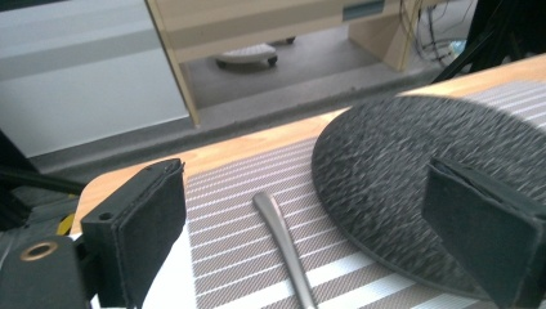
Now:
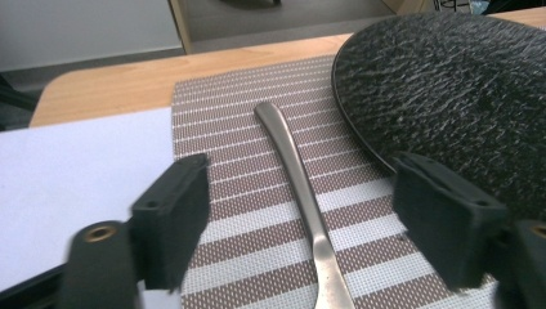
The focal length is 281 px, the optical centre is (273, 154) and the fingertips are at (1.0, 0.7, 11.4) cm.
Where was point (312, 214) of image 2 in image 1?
[303, 290]
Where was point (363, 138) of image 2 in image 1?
[338, 220]
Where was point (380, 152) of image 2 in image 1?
[352, 232]
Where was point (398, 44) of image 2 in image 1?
[366, 127]
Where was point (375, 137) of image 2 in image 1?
[348, 218]
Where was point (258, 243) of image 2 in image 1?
out of view
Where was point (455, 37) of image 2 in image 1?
[412, 115]
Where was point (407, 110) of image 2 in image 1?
[376, 187]
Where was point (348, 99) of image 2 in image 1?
[325, 186]
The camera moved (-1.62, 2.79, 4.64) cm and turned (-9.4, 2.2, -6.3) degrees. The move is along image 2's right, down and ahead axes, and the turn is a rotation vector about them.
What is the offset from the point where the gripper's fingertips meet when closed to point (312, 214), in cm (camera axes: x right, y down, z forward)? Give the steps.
Same point in image 1: (303, 290)
Lens distortion: small
With the camera's turn undone = (303, 290) rotated by (9.4, -2.2, 6.3) degrees = (279, 238)
Shift in x = 279 − 312 = -33 px
Pixels from centre = 279 − 273 = 6 px
Depth = (focal length × move right − pixels from centre × move ahead) ÷ shift = (281 × (-1.62) − 6 × 4.64) ÷ (-33) = (-455.22 − 27.84) ÷ (-33) = -483.06 ÷ (-33) = 14.6 cm
Right of the camera = (x − centre x) × depth ÷ focal length = (312 − 273) × 14.6 ÷ 281 = 2.0 cm
Down from the camera = (y − centre y) × depth ÷ focal length = (214 − 154) × 14.6 ÷ 281 = 3.1 cm
From the fingertips = (right, down, depth) − fingertips = (2.0, 3.1, 14.6) − (1.0, 0.7, 11.4) = (1.0, 2.4, 3.2) cm
Between the fingers? no
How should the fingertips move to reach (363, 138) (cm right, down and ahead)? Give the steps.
Same point in image 1: (338, 220)
Lens distortion: small
With the camera's turn undone = (338, 220) rotated by (9.4, -2.2, 6.3) degrees = (320, 178)
Shift in x = 320 − 363 = -43 px
Pixels from centre = 320 − 273 = 47 px
Depth = (focal length × move right − pixels from centre × move ahead) ÷ shift = (281 × (-1.62) − 47 × 4.64) ÷ (-43) = (-455.22 − 218.08) ÷ (-43) = -673.3 ÷ (-43) = 15.7 cm
Right of the camera = (x − centre x) × depth ÷ focal length = (363 − 273) × 15.7 ÷ 281 = 5.0 cm
Down from the camera = (y − centre y) × depth ÷ focal length = (138 − 154) × 15.7 ÷ 281 = -0.9 cm
From the fingertips = (right, down, depth) − fingertips = (5.0, -0.9, 15.7) − (1.0, 0.7, 11.4) = (4.0, -1.6, 4.3) cm
Between the fingers? no
